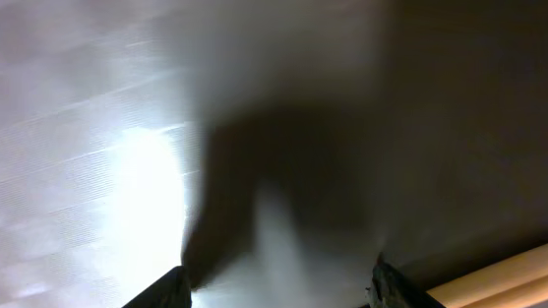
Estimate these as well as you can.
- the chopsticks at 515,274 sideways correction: right: 7.0 centimetres
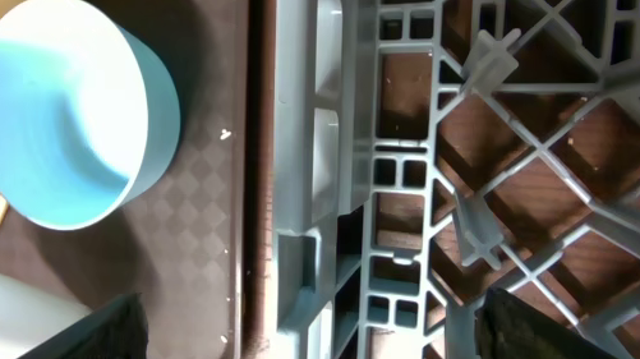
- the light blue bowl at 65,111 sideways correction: left: 15.6 centimetres
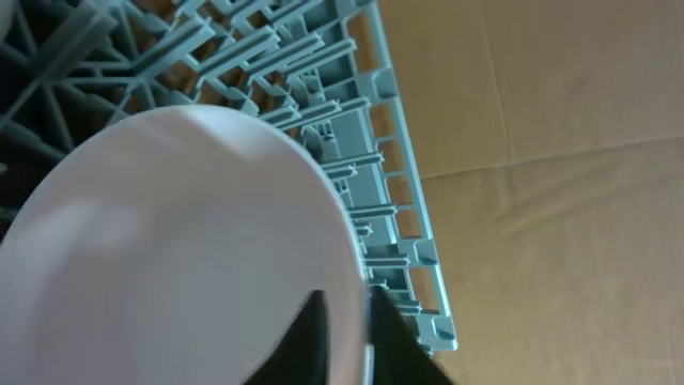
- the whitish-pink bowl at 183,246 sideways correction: left: 6.0 centimetres
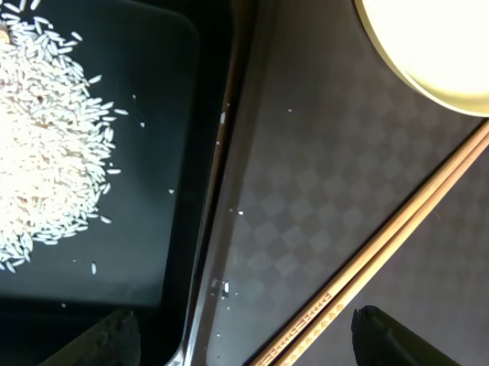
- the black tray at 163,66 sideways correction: left: 4.0 centimetres
